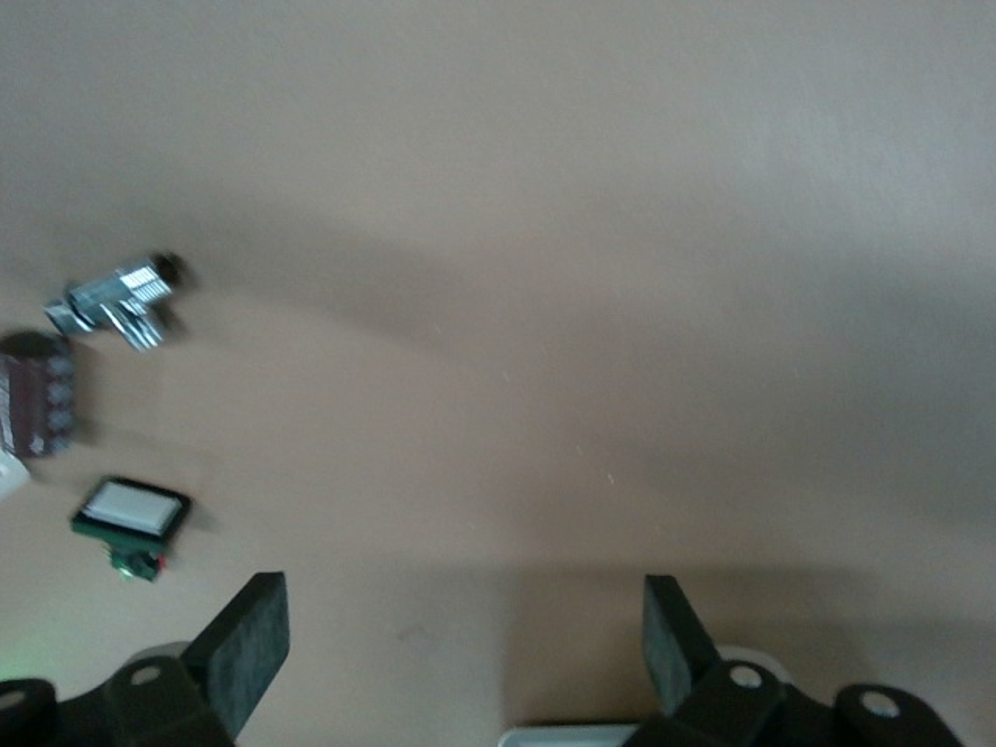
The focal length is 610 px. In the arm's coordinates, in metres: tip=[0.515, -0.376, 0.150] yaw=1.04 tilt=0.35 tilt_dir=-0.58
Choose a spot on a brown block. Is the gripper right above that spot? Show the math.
Brown block: at (38, 392)
Where the gripper would land: (486, 371)
Error right in the picture ≈ -0.220 m
Error up in the picture ≈ 0.001 m
Picture right, in the arm's axes = (cos(yaw), sin(yaw)) = (cos(1.04), sin(1.04)) = (0.506, 0.862)
Picture up, in the arm's axes = (-sin(yaw), cos(yaw)) = (-0.862, 0.506)
Move = error right × picture right + error up × picture up = -0.220 × (0.506, 0.862) + 0.001 × (-0.862, 0.506) = (-0.112, -0.189) m
Target = tip + move = (0.515, -0.376) + (-0.112, -0.189) = (0.403, -0.565) m
Distance to move = √((-0.112)² + (-0.189)²) = 0.220 m
Lined up (within 0.02 m)? 0.220 ≥ 0.02, so no
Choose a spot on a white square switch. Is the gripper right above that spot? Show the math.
White square switch: at (131, 514)
Where the gripper would land: (486, 371)
Error right in the picture ≈ -0.195 m
Error up in the picture ≈ -0.074 m
Picture right, in the arm's axes = (cos(yaw), sin(yaw)) = (cos(1.04), sin(1.04)) = (0.506, 0.862)
Picture up, in the arm's axes = (-sin(yaw), cos(yaw)) = (-0.862, 0.506)
Move = error right × picture right + error up × picture up = -0.195 × (0.506, 0.862) + (-0.074) × (-0.862, 0.506) = (-0.035, -0.206) m
Target = tip + move = (0.515, -0.376) + (-0.035, -0.206) = (0.480, -0.582) m
Distance to move = √((-0.035)² + (-0.206)²) = 0.209 m
Lined up (within 0.02 m)? 0.209 ≥ 0.02, so no
